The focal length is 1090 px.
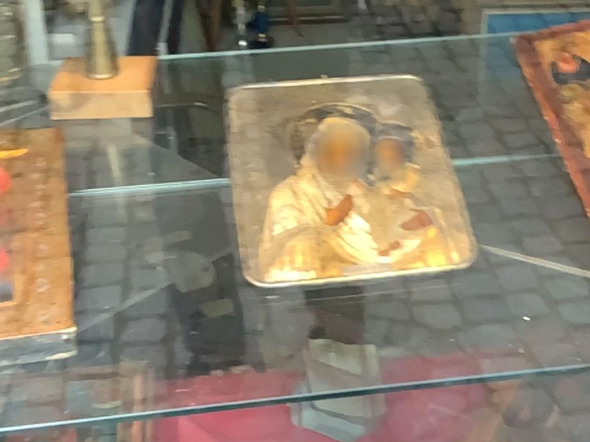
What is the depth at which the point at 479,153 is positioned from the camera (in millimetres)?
782

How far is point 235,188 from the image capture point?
2.57 ft

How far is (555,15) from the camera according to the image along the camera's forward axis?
2.50 feet

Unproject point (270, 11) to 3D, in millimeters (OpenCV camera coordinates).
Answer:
(-16, -137, 701)

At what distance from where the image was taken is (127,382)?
2.92ft

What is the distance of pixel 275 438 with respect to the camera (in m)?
0.90

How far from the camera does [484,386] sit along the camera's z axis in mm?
916

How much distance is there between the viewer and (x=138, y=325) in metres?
0.90

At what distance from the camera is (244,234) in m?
0.82

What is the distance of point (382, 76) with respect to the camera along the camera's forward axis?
0.74m
